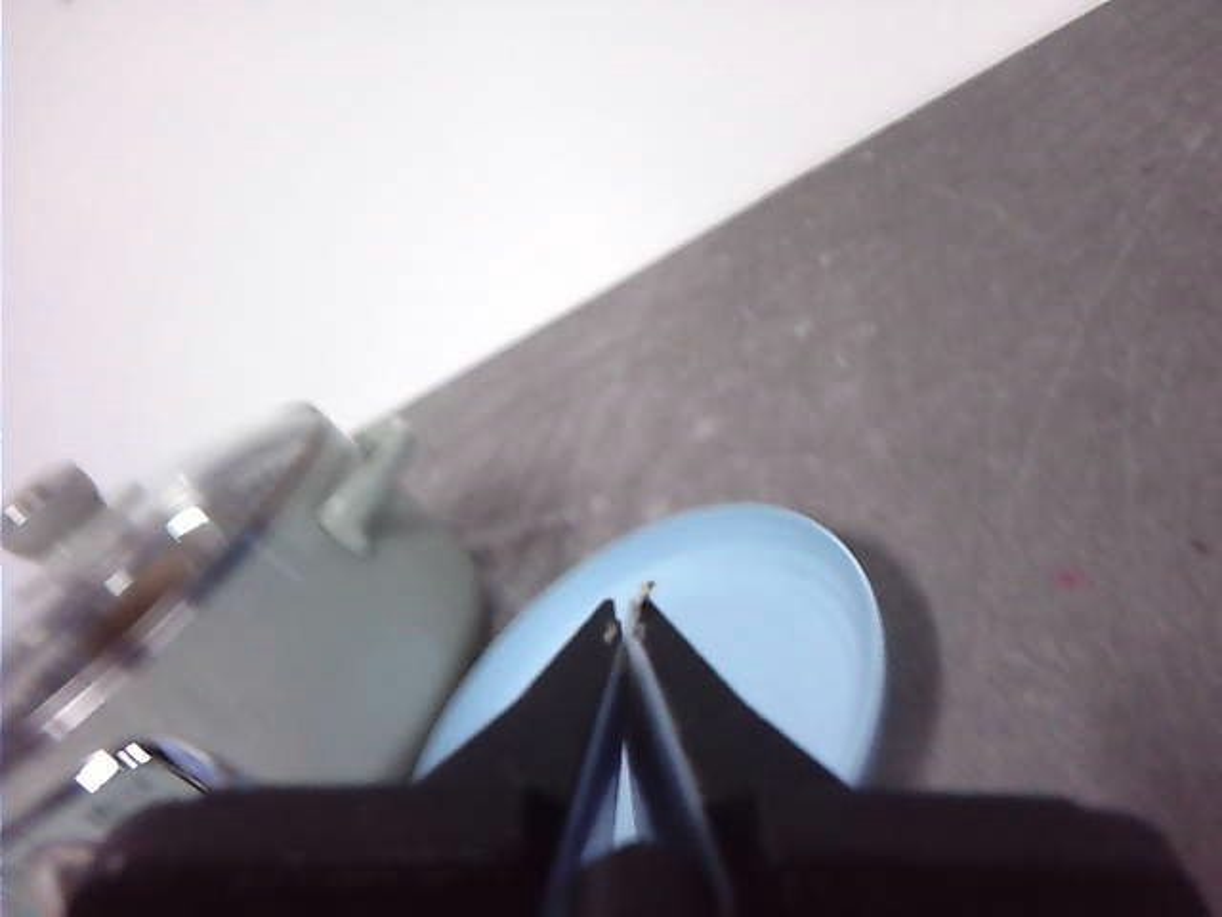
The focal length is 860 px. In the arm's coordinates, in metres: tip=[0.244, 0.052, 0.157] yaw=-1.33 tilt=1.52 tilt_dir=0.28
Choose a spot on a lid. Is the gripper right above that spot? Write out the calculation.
Lid: pixel (121, 562)
Spot straight below the gripper: below the image
Offset right in the image ≈ -0.274 m
Offset up in the image ≈ 0.236 m
Image right, in the arm's axes = (cos(yaw), sin(yaw)) = (cos(-1.33), sin(-1.33)) = (0.238, -0.971)
Image up, in the arm's axes = (-sin(yaw), cos(yaw)) = (0.971, 0.238)
Move = offset right × image right + offset up × image up = -0.274 × (0.238, -0.971) + 0.236 × (0.971, 0.238) = (0.164, 0.322) m
New position = tip + move = (0.244, 0.052) + (0.164, 0.322) = (0.408, 0.374) m
Distance to move = √(0.164² + 0.322²) = 0.361 m
Lined up (within 0.02 m)? 0.361 ≥ 0.02, so no
